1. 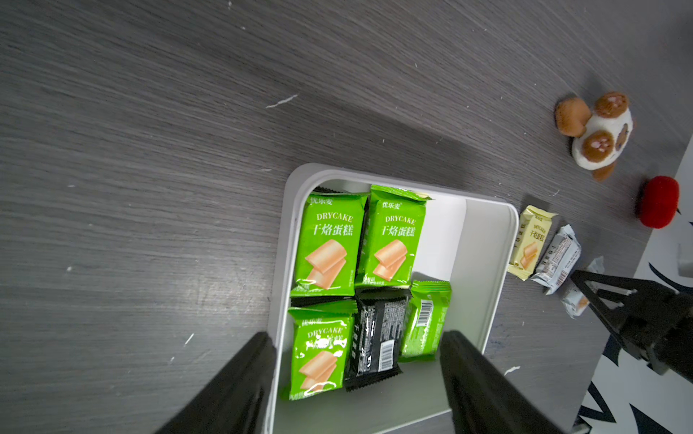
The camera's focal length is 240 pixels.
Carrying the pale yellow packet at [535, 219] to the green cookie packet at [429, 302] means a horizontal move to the left in the frame.
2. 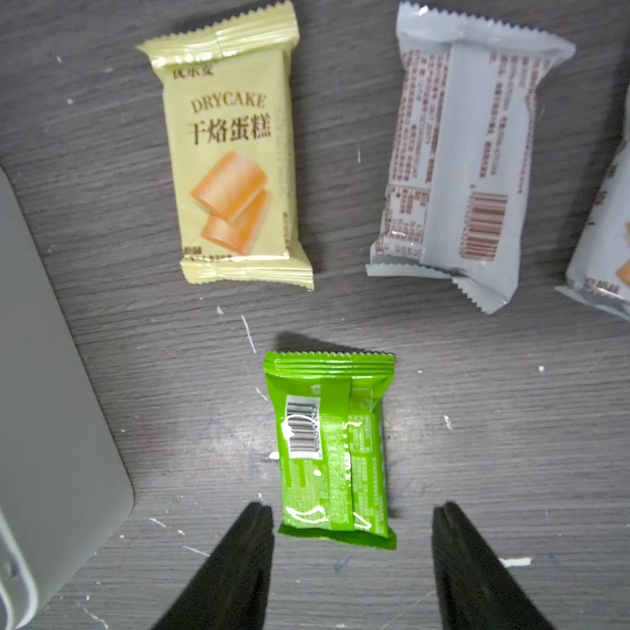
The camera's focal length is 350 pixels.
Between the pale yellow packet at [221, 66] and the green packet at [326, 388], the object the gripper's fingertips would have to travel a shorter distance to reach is the green packet.
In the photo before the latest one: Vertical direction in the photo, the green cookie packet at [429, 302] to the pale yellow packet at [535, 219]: up.
